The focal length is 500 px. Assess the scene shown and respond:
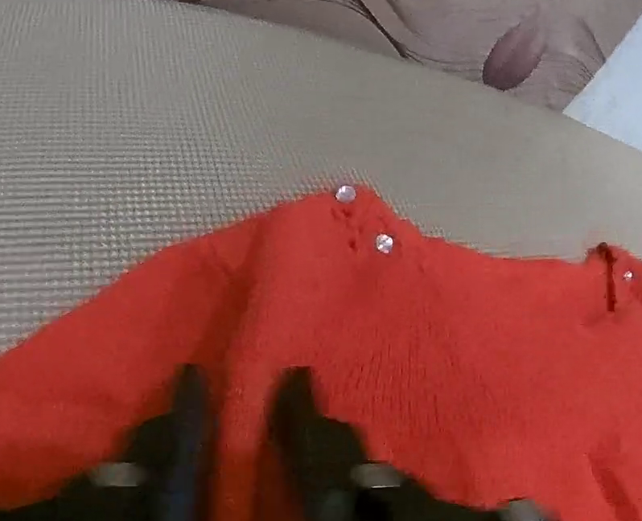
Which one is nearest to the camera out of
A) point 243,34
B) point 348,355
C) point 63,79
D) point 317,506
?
point 317,506

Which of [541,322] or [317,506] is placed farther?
[541,322]

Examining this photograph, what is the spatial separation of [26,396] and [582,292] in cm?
25.3

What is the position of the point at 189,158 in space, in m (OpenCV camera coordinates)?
(-0.052, -0.041, 0.188)

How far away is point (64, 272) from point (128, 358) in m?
0.041

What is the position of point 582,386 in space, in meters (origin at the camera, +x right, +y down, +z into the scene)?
(0.115, 0.054, 0.189)

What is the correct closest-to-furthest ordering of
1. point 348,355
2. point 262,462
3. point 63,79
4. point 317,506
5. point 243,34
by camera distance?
point 317,506
point 262,462
point 348,355
point 63,79
point 243,34

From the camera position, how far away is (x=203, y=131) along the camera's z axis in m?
0.202

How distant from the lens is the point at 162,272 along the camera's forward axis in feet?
0.469

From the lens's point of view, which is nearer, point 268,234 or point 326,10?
point 268,234

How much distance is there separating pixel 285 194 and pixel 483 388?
0.351ft

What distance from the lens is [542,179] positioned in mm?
315

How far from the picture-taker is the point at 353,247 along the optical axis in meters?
0.184

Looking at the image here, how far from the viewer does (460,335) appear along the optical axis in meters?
0.179

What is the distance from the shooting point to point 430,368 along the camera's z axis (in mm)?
162

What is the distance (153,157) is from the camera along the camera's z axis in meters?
0.181

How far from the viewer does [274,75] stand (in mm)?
251

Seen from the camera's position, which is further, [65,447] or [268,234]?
[268,234]

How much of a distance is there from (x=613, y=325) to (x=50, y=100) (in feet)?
0.969

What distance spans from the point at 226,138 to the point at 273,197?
3.6 centimetres

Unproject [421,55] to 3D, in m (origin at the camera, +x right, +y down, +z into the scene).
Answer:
(0.081, -0.154, 0.351)

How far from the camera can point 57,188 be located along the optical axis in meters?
0.154
